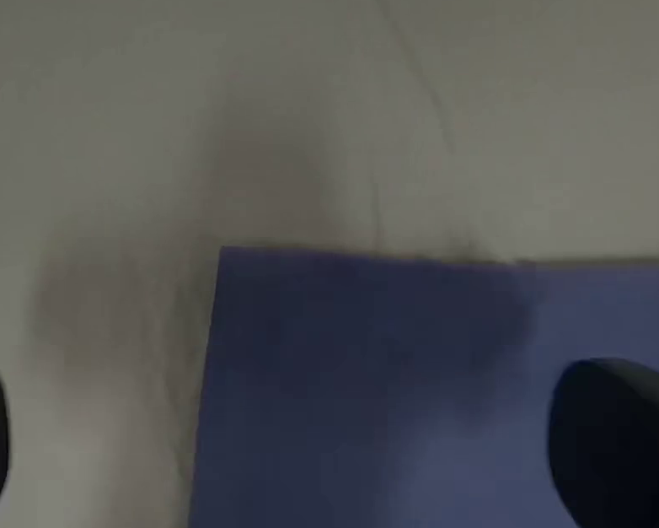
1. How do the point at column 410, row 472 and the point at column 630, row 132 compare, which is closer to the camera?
The point at column 410, row 472
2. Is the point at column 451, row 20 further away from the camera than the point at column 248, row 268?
Yes
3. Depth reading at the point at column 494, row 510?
129 mm
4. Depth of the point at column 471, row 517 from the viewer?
128 mm
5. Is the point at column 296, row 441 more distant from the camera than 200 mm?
No
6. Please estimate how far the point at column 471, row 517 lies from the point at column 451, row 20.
198 mm
